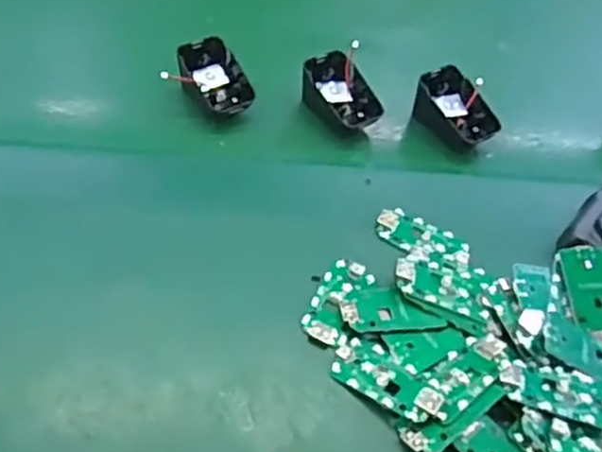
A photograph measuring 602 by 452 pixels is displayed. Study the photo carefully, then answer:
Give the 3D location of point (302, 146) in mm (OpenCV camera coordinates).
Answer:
(1, -64, 552)

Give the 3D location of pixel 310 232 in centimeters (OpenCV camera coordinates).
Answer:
(0.6, 0.4, 48.1)

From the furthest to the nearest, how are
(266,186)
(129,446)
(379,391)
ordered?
(266,186) → (379,391) → (129,446)

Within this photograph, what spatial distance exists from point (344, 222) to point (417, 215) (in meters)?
0.054

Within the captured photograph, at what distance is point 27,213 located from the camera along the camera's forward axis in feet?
1.511

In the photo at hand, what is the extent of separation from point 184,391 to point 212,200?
14.3cm

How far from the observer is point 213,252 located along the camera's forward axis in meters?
0.462

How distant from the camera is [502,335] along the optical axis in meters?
0.443

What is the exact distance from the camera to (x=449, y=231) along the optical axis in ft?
1.637

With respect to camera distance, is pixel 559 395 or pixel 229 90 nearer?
pixel 559 395

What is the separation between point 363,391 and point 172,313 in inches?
4.84

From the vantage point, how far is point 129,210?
476 millimetres

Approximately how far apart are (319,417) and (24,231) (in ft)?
0.740

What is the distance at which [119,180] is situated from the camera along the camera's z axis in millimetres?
489

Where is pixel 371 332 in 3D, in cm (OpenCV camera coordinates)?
(4.2, 6.4, 43.5)

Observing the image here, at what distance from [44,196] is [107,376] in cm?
14.7

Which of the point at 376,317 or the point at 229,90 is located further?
the point at 229,90

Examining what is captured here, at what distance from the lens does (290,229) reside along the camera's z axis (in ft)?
1.573

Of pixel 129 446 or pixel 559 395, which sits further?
pixel 559 395

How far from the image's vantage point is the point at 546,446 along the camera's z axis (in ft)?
1.310

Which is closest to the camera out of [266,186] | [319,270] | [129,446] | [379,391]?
[129,446]

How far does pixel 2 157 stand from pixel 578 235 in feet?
1.346

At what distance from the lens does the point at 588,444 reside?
0.401 m
